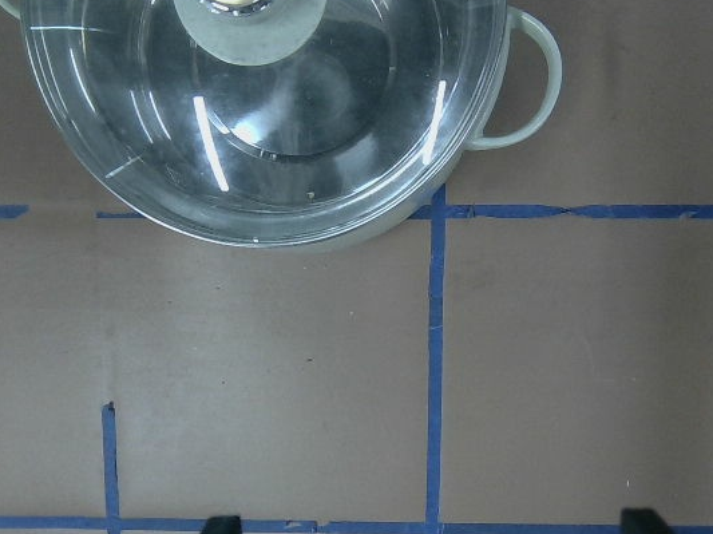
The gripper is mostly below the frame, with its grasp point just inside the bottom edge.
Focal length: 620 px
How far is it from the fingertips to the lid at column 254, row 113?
13.1 inches.
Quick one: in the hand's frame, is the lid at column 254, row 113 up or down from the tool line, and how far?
Up by 6.3 inches.
